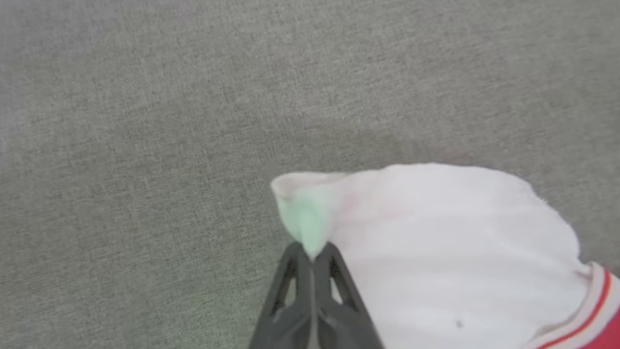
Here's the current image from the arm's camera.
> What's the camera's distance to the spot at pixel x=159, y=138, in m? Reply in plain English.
The spot at pixel x=159, y=138 lies at roughly 0.196 m from the camera.
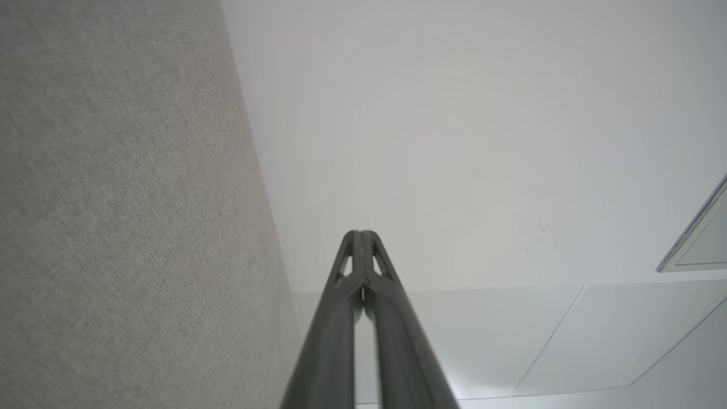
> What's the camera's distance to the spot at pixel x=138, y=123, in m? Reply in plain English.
The spot at pixel x=138, y=123 lies at roughly 0.180 m from the camera.
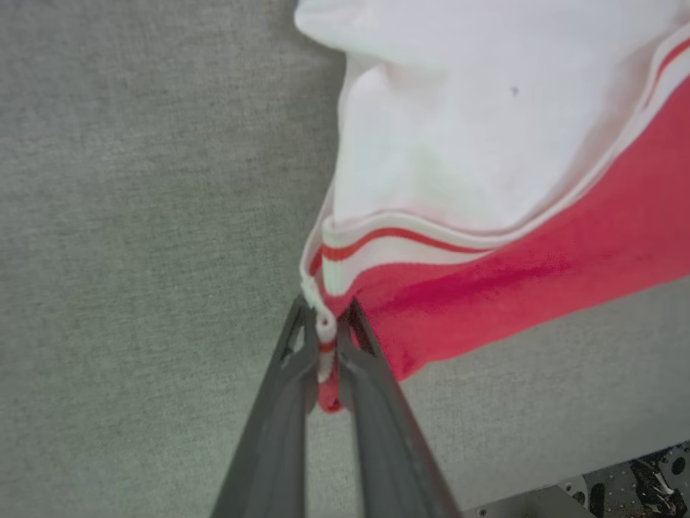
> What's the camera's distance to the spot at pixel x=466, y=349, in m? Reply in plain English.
The spot at pixel x=466, y=349 lies at roughly 0.154 m from the camera.
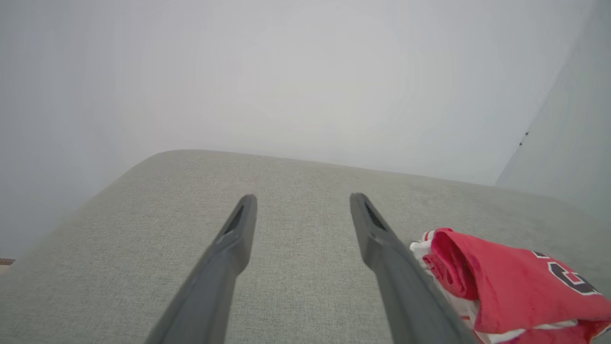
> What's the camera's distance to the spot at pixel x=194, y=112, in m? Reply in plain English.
The spot at pixel x=194, y=112 lies at roughly 0.654 m from the camera.
